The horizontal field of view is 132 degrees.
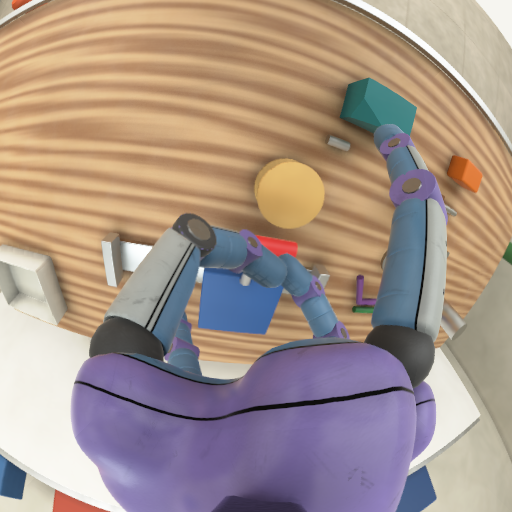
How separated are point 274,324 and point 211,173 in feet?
1.107

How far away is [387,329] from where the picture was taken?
5.1cm

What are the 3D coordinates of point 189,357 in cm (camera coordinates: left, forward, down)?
(4.7, 14.3, 7.2)

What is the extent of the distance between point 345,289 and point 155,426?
18.19 inches

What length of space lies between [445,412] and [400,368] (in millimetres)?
1467

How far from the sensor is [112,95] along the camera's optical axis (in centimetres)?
21.8

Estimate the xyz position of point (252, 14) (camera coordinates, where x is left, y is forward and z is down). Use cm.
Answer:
(0.5, 17.9, -33.8)

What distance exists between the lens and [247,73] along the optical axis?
0.232 m

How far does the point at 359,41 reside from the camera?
20.1cm

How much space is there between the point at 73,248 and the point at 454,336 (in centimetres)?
68.5

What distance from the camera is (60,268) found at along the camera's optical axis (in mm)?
351

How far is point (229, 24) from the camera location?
0.186 meters

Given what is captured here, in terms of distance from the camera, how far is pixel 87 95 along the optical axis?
0.207m

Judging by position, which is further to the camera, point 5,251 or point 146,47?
point 5,251

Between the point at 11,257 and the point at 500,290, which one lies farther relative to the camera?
the point at 500,290

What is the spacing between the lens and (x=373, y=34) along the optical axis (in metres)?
0.190

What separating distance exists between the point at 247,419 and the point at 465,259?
755 mm

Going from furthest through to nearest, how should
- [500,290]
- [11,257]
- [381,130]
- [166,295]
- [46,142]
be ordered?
[500,290] > [11,257] > [46,142] > [381,130] > [166,295]

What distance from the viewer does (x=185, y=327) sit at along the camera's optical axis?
0.609 feet

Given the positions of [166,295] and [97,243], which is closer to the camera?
[166,295]

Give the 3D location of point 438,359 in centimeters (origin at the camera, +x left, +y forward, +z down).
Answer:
(-124.7, 104.2, 70.7)

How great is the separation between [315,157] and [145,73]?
283 mm

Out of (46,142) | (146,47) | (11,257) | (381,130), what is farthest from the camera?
(11,257)
